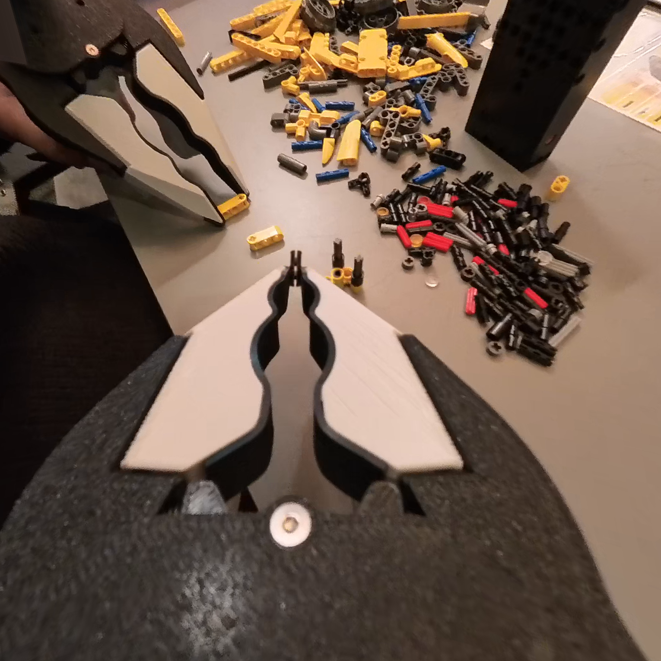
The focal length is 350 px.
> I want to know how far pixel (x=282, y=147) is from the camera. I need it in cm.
26.2 cm.
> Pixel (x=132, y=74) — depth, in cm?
18.8 cm.
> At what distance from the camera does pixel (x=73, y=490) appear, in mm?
59 mm.
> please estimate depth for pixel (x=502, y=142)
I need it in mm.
240 mm.
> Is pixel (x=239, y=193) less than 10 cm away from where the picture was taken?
No.
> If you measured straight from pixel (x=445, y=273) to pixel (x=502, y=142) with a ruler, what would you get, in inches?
4.3 in.
